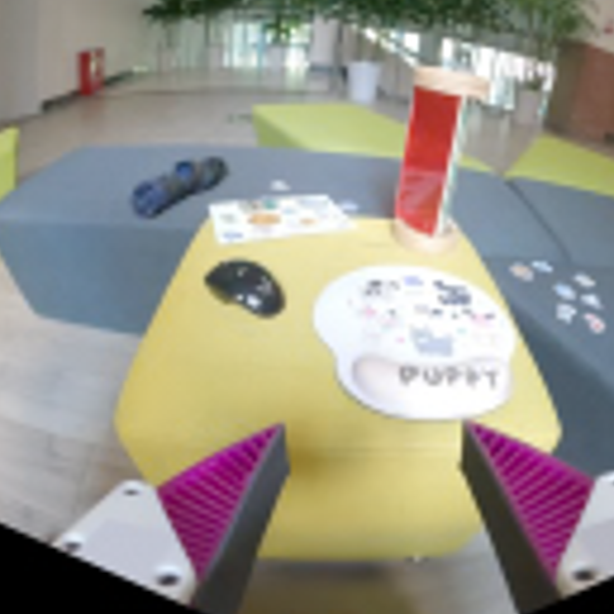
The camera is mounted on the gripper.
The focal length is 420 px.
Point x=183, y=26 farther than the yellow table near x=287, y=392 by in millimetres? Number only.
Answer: 4753
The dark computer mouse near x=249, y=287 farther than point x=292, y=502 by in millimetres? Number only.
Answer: 62
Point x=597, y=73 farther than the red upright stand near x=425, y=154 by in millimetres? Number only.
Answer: 2681
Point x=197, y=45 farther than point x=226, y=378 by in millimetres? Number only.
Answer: 4931
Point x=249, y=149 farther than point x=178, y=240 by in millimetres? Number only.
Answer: 301
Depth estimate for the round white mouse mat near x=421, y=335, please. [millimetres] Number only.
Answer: 427
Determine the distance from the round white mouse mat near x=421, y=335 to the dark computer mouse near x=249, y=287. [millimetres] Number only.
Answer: 192
